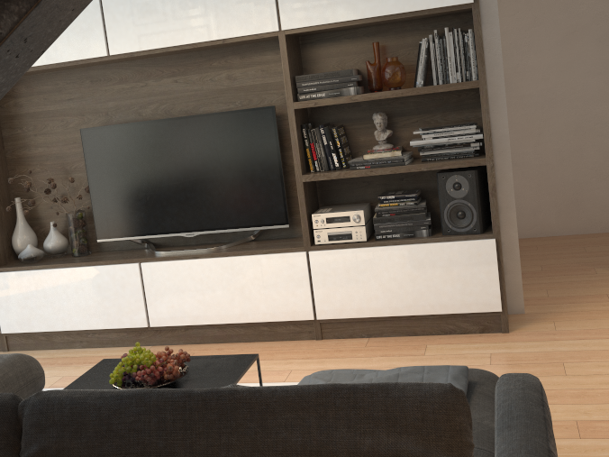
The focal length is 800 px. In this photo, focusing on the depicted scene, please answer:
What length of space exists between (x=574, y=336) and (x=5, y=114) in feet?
11.8

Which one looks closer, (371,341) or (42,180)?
(371,341)

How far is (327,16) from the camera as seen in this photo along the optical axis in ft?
13.4

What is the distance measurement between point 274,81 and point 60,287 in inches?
69.4

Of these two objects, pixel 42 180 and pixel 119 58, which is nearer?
pixel 119 58

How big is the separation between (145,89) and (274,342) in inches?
66.2

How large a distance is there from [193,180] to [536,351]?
82.6 inches

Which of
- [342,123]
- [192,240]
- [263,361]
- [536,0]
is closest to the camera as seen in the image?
[263,361]

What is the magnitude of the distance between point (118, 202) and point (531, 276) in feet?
8.78

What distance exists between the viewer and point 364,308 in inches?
171

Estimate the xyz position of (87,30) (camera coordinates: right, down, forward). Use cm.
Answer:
(-121, -111, 439)

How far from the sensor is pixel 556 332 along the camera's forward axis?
4137 millimetres

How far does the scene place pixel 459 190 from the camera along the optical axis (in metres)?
4.15

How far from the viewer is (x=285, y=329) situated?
177 inches

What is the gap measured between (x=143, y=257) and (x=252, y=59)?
1.31 metres

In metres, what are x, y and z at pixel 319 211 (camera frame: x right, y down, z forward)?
(0.08, -0.10, 4.42)

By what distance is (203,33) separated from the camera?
167 inches

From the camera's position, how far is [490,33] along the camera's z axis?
4241 millimetres

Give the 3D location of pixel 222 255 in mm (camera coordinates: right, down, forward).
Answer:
(-464, 151, 4490)

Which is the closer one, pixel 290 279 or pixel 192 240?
pixel 290 279

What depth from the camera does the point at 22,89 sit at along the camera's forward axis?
16.1ft

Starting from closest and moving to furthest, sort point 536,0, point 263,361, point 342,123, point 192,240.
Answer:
point 263,361
point 342,123
point 192,240
point 536,0

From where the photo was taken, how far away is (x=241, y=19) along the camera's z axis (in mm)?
4179
